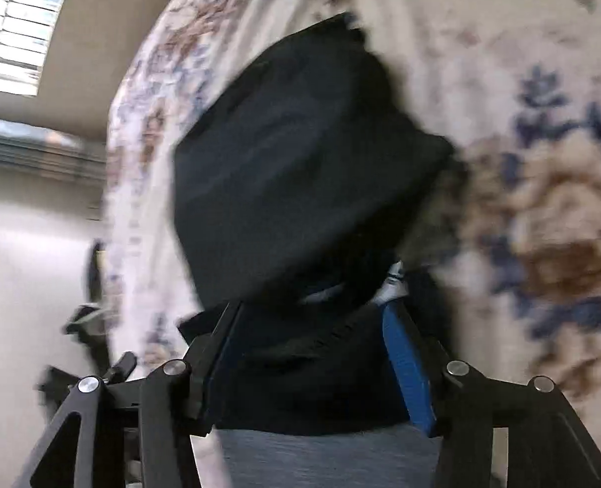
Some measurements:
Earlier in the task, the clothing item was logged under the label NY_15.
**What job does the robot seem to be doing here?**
It seems to be handling or folding clothing laid on a patterned fabric surface.

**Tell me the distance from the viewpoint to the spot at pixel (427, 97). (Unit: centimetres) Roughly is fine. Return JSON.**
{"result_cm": 23}

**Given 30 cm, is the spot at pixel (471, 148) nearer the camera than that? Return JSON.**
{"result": true}

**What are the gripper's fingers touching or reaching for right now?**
The fingers are at a piece of dark cloth, though it isn't clear whether they have a firm hold on it.

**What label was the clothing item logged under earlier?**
The clothing item was logged under the label NY_15.

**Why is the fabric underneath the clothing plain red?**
It isn't plain red; it is a pale fabric with a floral pattern in brown and blue tones.

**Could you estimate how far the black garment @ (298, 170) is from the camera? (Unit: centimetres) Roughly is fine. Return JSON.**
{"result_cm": 26}

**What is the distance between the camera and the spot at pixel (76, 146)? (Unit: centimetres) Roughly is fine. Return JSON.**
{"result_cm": 137}

